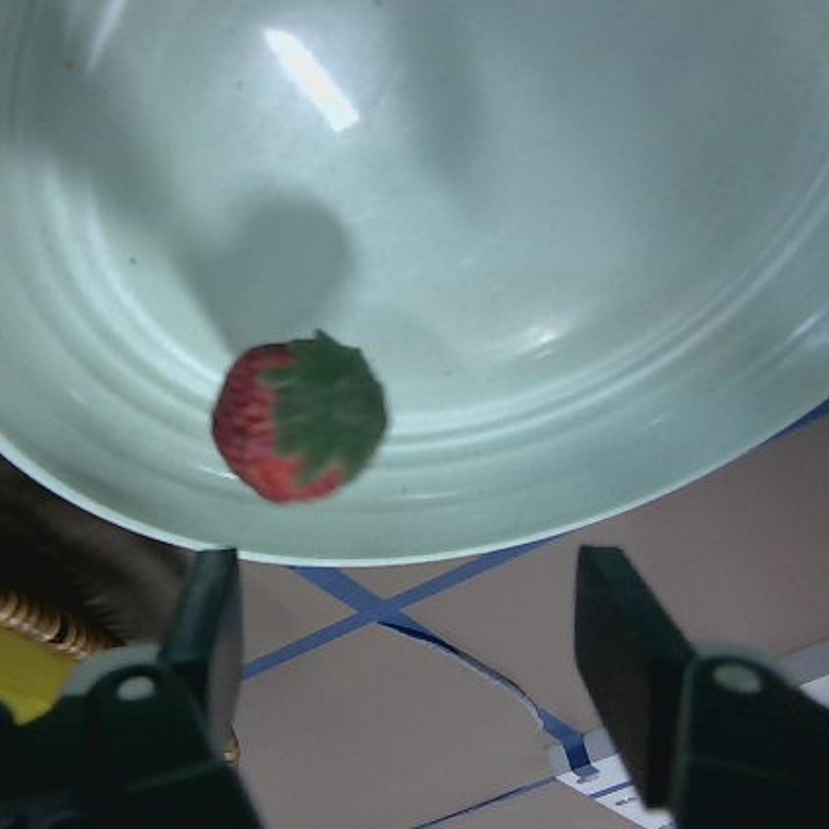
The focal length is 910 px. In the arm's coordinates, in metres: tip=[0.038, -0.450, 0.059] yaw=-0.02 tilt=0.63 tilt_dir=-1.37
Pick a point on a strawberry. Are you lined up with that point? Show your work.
Strawberry: pixel (302, 409)
Going straight down, the gripper lands at: (381, 445)
Offset right in the image ≈ -0.014 m
Offset up in the image ≈ 0.018 m
Image right, in the arm's axes = (cos(yaw), sin(yaw)) = (cos(-0.02), sin(-0.02)) = (1.000, -0.020)
Image up, in the arm's axes = (-sin(yaw), cos(yaw)) = (0.020, 1.000)
Move = offset right × image right + offset up × image up = -0.014 × (1.000, -0.020) + 0.018 × (0.020, 1.000) = (-0.014, 0.018) m
Goal = tip + move = (0.038, -0.450) + (-0.014, 0.018) = (0.024, -0.432) m
Distance to move = √((-0.014)² + 0.018²) = 0.023 m
Lined up (within 0.02 m)? 0.023 ≥ 0.02, so no
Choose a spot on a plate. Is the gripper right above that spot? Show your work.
Plate: pixel (597, 155)
Going straight down, the gripper lands at: (381, 445)
Offset right in the image ≈ 0.045 m
Offset up in the image ≈ 0.044 m
Image right, in the arm's axes = (cos(yaw), sin(yaw)) = (cos(-0.02), sin(-0.02)) = (1.000, -0.020)
Image up, in the arm's axes = (-sin(yaw), cos(yaw)) = (0.020, 1.000)
Move = offset right × image right + offset up × image up = 0.045 × (1.000, -0.020) + 0.044 × (0.020, 1.000) = (0.046, 0.043) m
Goal = tip + move = (0.038, -0.450) + (0.046, 0.043) = (0.084, -0.407) m
Distance to move = √(0.046² + 0.043²) = 0.063 m
Lined up (within 0.02 m)? 0.063 ≥ 0.02, so no
